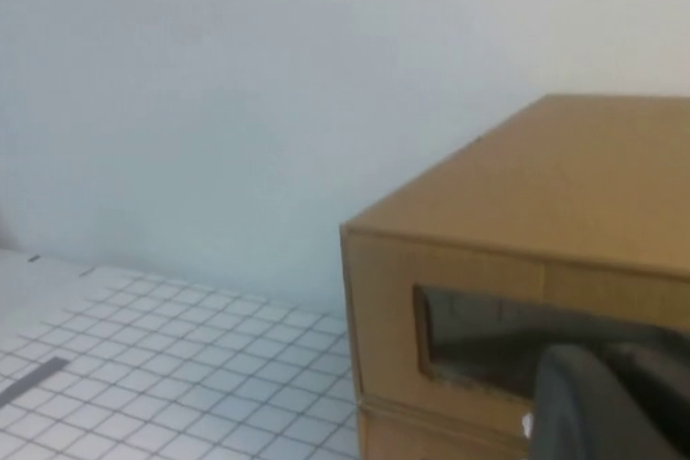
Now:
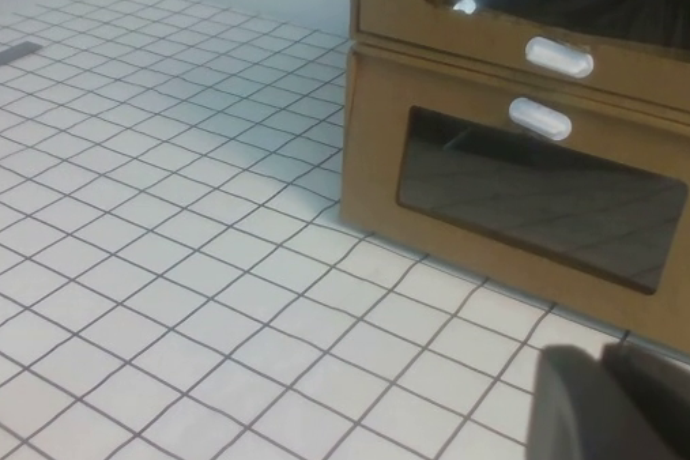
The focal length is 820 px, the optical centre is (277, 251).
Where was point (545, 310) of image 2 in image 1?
out of view
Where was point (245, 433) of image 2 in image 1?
out of view
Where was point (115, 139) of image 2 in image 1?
out of view
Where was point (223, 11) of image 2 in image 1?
[236, 299]
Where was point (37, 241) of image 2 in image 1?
out of view
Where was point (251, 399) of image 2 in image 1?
out of view
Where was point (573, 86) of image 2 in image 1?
hidden
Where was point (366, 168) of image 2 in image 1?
out of view
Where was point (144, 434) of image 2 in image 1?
out of view
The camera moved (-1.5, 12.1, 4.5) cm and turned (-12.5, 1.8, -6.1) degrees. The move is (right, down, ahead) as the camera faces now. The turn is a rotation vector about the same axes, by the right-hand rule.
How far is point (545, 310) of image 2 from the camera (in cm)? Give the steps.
In image 1: out of view, so can't triangulate
Depth by eye ≈ 53.7 cm
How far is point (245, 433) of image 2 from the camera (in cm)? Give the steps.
In image 1: out of view, so can't triangulate
Depth by eye ≈ 45.3 cm
